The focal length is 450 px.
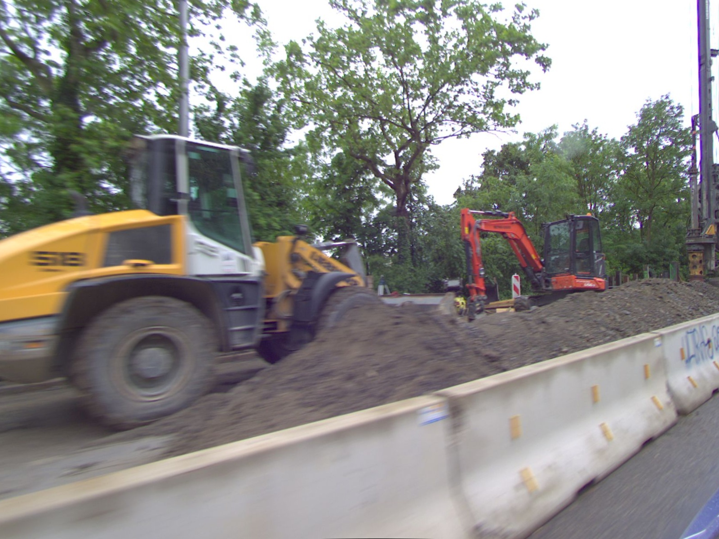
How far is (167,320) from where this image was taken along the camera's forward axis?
183 inches

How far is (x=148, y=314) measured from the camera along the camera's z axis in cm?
453

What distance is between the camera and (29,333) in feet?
13.3

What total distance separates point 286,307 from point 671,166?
36.6 m

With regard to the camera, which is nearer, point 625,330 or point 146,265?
point 146,265

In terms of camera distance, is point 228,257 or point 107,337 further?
point 228,257

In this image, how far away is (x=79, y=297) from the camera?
457cm

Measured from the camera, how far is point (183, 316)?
4714mm

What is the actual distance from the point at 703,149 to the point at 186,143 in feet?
114

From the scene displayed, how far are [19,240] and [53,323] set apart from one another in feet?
3.17

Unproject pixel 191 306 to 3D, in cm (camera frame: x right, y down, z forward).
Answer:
(-200, 42, 543)

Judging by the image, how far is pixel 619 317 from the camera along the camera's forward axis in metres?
5.89

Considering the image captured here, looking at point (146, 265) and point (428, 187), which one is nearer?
point (146, 265)

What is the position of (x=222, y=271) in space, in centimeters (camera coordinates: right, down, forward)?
(-162, 3, 537)

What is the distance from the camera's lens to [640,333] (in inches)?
221

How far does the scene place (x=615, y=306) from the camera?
22.9 ft

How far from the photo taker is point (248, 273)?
562 centimetres

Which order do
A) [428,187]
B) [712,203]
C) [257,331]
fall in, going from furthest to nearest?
[712,203], [428,187], [257,331]

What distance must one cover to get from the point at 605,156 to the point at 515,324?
33.3 m

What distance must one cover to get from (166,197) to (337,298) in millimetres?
2371

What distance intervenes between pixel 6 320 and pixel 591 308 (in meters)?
6.47

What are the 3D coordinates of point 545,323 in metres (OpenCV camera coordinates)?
(2.16, 0.60, 5.09)

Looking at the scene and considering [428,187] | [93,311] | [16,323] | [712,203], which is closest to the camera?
[16,323]
